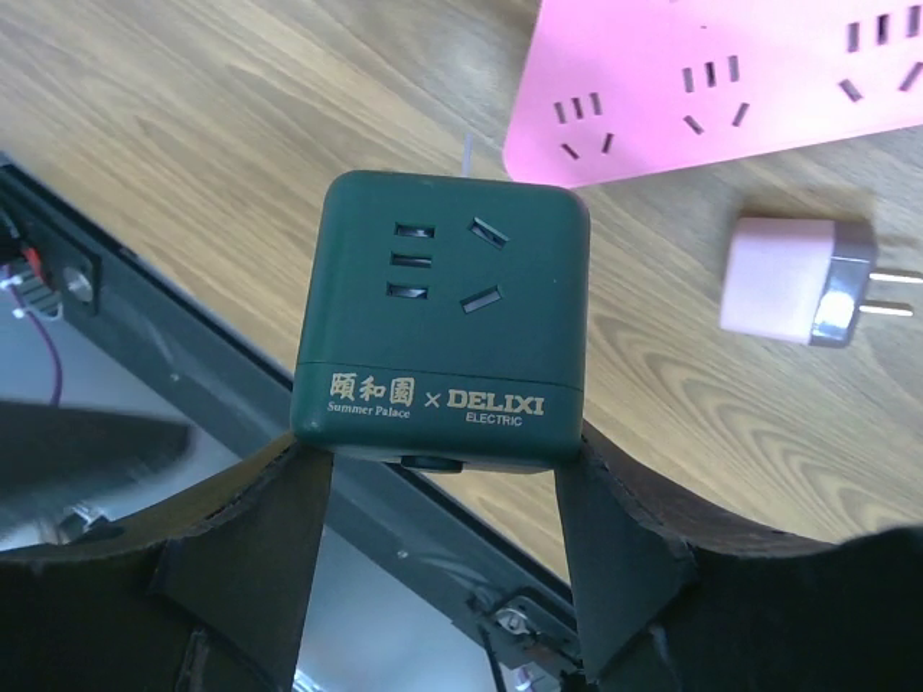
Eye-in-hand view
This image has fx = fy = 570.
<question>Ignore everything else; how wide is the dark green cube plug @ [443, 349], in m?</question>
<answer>Just about 0.055m.</answer>
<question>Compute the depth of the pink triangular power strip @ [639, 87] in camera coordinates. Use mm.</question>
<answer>Looks like 177mm.</answer>
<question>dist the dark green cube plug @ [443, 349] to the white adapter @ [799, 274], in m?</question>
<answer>Just about 0.147m.</answer>
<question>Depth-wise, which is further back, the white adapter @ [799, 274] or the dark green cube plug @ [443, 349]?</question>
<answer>The white adapter is the farther one.</answer>
